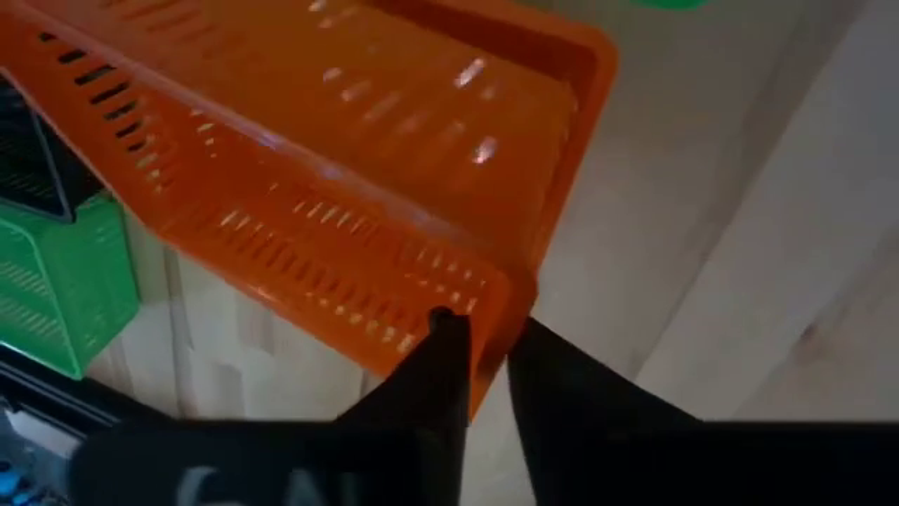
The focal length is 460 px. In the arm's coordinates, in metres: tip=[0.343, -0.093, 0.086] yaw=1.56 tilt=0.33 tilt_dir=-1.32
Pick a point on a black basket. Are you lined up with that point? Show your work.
Black basket: at (48, 182)
Spot straight below the gripper: (550, 209)
Gap right in the image ~ -0.241 m
Gap up in the image ~ 0.004 m
Image right, in the arm's axes = (cos(yaw), sin(yaw)) = (cos(1.56), sin(1.56)) = (0.011, 1.000)
Image up, in the arm's axes = (-sin(yaw), cos(yaw)) = (-1.000, 0.011)
Move = gap right * image right + gap up * image up = -0.241 * (0.011, 1.000) + 0.004 * (-1.000, 0.011) = (-0.007, -0.241) m
Target = tip + move = (0.343, -0.093) + (-0.007, -0.241) = (0.336, -0.334) m
Distance to move = sqrt((-0.007)**2 + (-0.241)**2) = 0.241 m
Lined up (within 0.02 m)? 0.241 >= 0.02, so no
